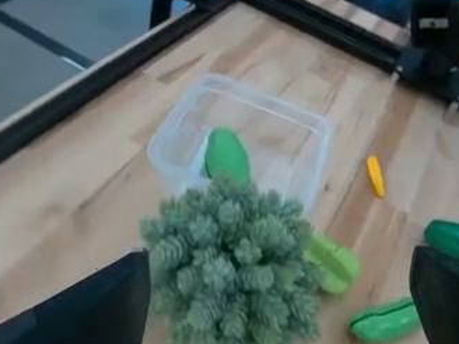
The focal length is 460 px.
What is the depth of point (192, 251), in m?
0.311
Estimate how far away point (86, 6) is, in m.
2.232
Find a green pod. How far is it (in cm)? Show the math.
Location: (382, 323)
Opposite edges: (378, 306), (390, 340)
Apparent size = √((390 - 378)² + (340 - 306)²) = 36 px
True size ≈ 3.2 cm
Distance from the camera = focal length · true size / apparent size = 460 · 3.2 / 36 = 40.9 cm
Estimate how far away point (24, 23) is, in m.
2.026
